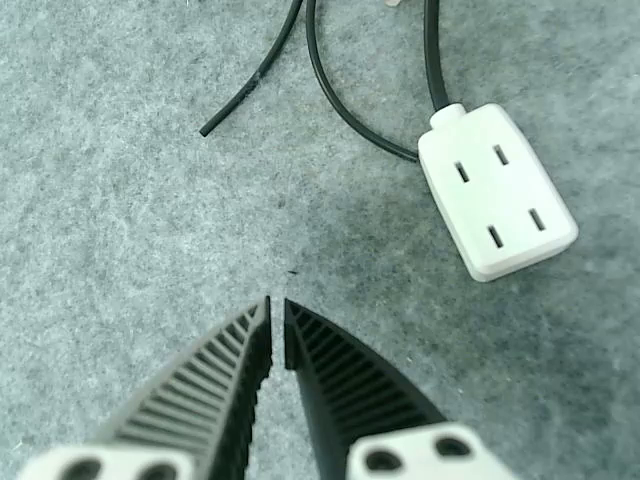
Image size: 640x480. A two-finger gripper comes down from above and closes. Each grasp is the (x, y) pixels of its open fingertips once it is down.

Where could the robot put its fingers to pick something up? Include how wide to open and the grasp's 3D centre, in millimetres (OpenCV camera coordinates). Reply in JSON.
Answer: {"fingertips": [[410, 230], [571, 161]], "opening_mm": 53, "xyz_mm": [55, -14, 146]}

